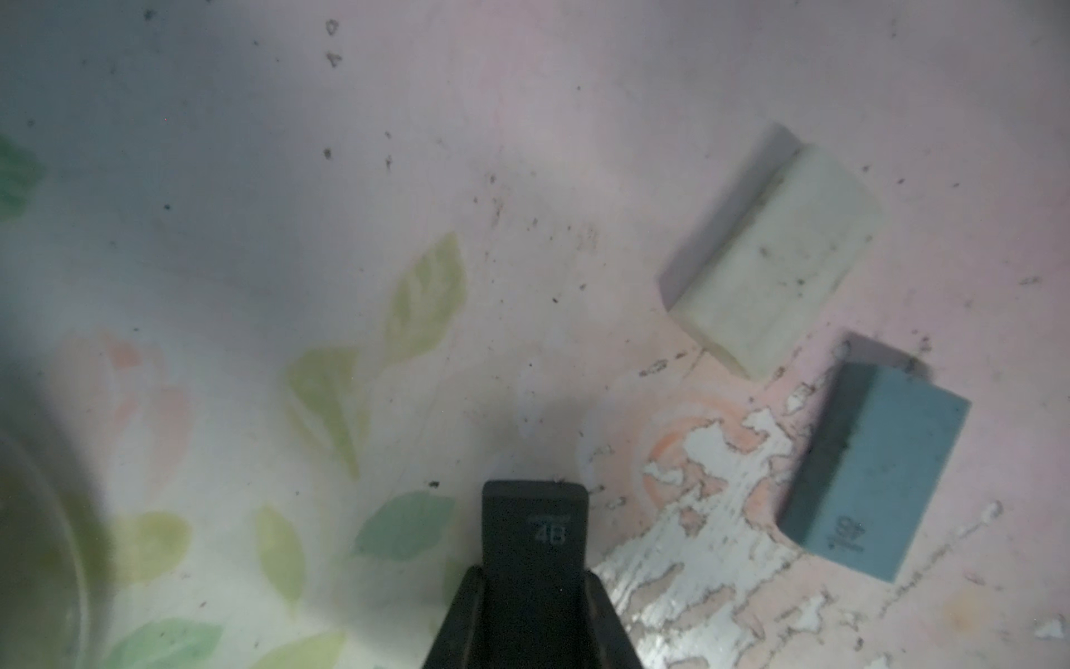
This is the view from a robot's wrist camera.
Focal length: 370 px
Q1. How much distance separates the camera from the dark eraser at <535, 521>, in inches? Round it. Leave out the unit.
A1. 3

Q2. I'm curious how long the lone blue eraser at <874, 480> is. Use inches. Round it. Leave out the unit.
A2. 2

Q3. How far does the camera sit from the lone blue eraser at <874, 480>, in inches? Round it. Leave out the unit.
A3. 3

